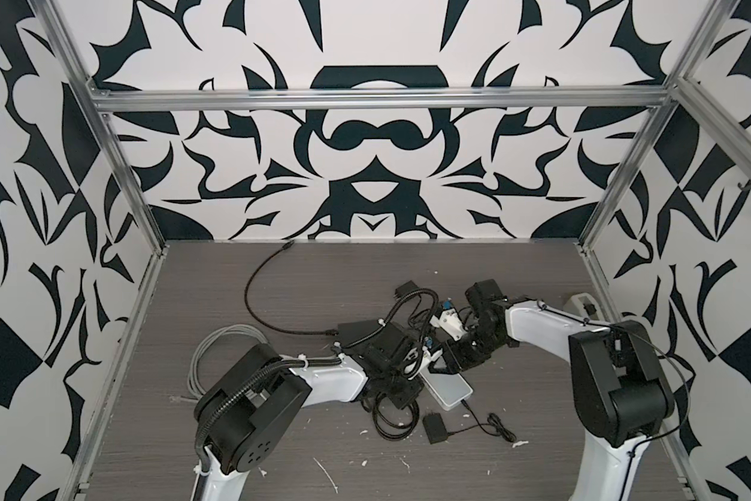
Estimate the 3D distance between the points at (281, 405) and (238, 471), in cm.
9.4
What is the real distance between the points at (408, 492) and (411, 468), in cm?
4.2
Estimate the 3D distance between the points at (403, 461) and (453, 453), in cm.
9.9
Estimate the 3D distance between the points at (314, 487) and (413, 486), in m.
0.183
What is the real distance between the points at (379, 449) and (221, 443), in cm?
44.1
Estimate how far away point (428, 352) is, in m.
0.860
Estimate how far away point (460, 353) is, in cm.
88.9
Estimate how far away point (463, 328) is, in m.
0.926
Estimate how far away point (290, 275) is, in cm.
119.1
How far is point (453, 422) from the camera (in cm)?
91.4
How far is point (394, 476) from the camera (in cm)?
85.5
